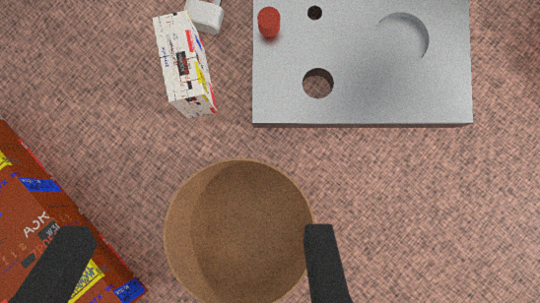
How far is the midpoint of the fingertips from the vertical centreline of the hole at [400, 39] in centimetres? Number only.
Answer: 22.3
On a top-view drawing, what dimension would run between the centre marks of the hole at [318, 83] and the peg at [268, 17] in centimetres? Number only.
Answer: 7.5
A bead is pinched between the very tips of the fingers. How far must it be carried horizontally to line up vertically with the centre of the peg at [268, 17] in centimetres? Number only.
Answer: 18.2
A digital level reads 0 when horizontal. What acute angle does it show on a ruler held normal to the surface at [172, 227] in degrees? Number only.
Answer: 5
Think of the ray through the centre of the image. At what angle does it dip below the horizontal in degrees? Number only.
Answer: 82
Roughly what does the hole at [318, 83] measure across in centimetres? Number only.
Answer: 3.1
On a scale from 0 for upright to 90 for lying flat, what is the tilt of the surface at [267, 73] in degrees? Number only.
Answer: 90
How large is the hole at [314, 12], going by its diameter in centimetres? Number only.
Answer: 1.5
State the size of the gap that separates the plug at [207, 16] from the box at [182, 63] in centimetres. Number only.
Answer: 1.1
